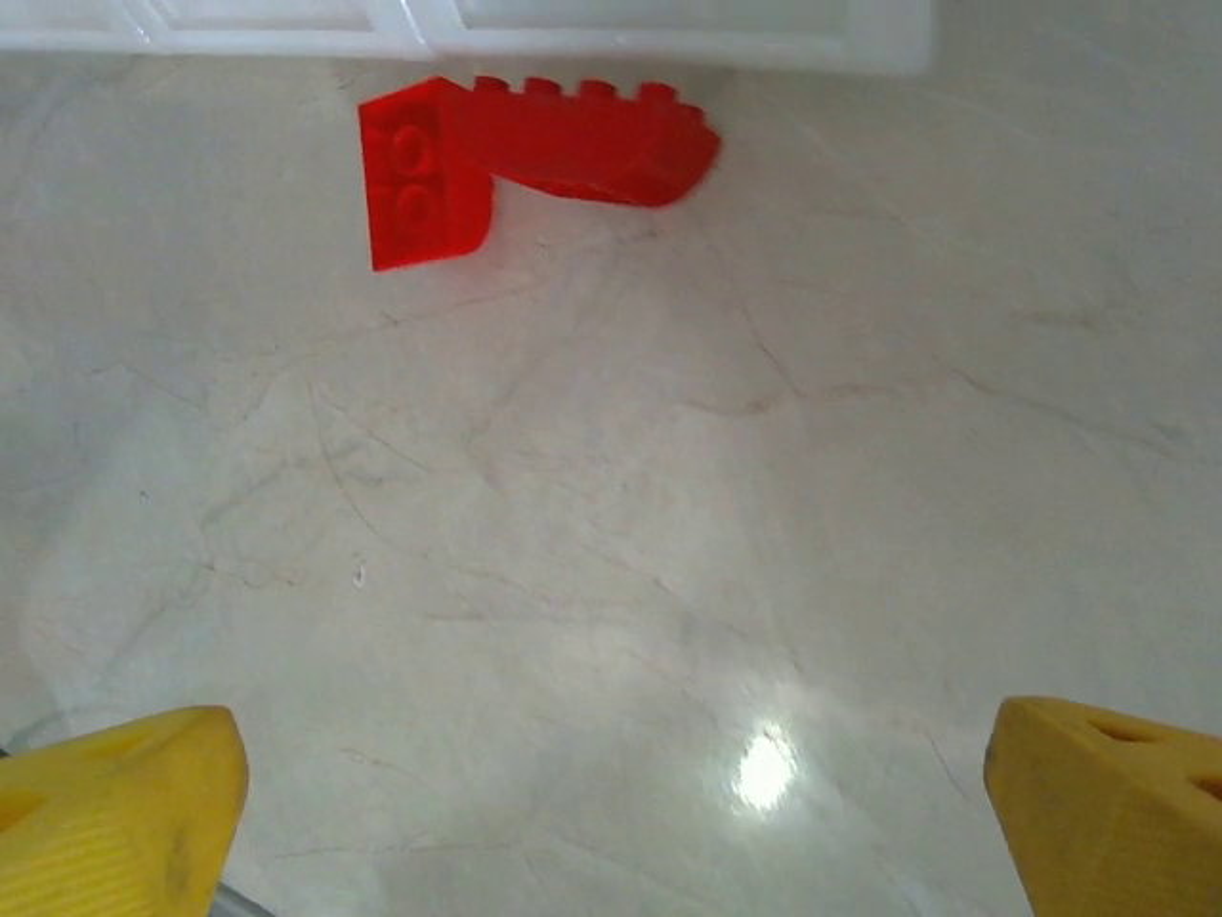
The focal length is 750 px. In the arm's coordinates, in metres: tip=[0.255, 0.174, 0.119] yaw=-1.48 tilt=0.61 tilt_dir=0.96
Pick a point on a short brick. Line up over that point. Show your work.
Short brick: at (424, 172)
Where the gripper would land: (819, 568)
Gap right in the image ~ -0.104 m
Gap up in the image ~ 0.107 m
Image right, in the arm's axes = (cos(yaw), sin(yaw)) = (cos(-1.48), sin(-1.48)) = (0.091, -0.996)
Image up, in the arm's axes = (-sin(yaw), cos(yaw)) = (0.996, 0.091)
Move = gap right * image right + gap up * image up = -0.104 * (0.091, -0.996) + 0.107 * (0.996, 0.091) = (0.097, 0.113) m
New position = tip + move = (0.255, 0.174) + (0.097, 0.113) = (0.352, 0.287) m
Length of the move = sqrt(0.097**2 + 0.113**2) = 0.149 m
Lined up before moving (within 0.02 m)? 0.149 >= 0.02, so no
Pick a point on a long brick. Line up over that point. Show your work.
Long brick: at (592, 138)
Where the gripper would land: (819, 568)
Gap right in the image ~ -0.044 m
Gap up in the image ~ 0.102 m
Image right, in the arm's axes = (cos(yaw), sin(yaw)) = (cos(-1.48), sin(-1.48)) = (0.091, -0.996)
Image up, in the arm's axes = (-sin(yaw), cos(yaw)) = (0.996, 0.091)
Move = gap right * image right + gap up * image up = -0.044 * (0.091, -0.996) + 0.102 * (0.996, 0.091) = (0.098, 0.053) m
New position = tip + move = (0.255, 0.174) + (0.098, 0.053) = (0.353, 0.227) m
Length of the move = sqrt(0.098**2 + 0.053**2) = 0.111 m
Lined up before moving (within 0.02 m)? 0.111 >= 0.02, so no
